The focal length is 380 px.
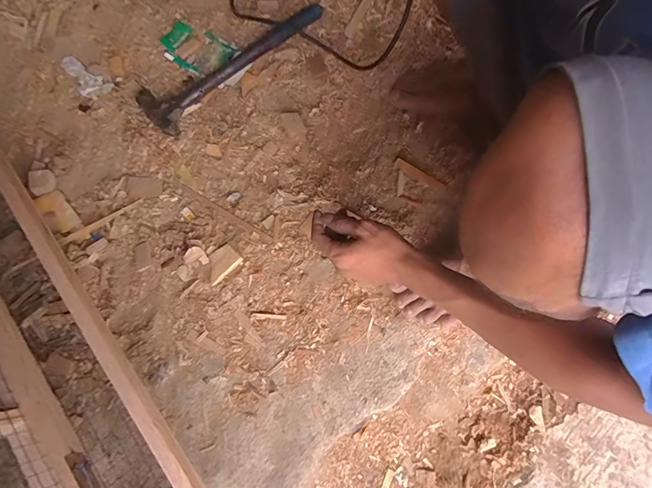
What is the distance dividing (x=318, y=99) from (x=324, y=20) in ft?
0.498

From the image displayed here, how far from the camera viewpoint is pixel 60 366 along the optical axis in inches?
21.70

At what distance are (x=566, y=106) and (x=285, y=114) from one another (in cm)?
52.8

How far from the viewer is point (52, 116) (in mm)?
651

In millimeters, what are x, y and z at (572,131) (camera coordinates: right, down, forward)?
(96, -44, 145)

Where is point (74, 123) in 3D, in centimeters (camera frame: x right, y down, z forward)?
(-40.5, -19.4, 64.6)

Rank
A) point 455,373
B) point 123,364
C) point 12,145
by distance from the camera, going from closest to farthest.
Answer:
1. point 123,364
2. point 455,373
3. point 12,145

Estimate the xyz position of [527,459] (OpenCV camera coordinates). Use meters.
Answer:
(0.265, 0.284, 0.488)

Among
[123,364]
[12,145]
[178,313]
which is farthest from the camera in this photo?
[12,145]

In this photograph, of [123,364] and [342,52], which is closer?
[123,364]

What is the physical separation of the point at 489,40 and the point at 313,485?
55.6 centimetres

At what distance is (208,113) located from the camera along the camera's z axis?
650 mm

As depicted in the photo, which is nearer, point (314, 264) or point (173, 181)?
point (314, 264)

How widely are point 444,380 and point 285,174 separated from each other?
1.277 ft

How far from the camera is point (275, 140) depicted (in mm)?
634

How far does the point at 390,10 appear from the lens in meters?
0.680

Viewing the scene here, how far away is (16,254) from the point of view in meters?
0.584

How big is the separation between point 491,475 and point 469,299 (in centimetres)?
29.7

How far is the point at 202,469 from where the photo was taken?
19.74 inches

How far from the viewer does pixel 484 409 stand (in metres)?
0.517

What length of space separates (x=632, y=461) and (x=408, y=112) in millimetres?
588

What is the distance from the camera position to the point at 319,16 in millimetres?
679
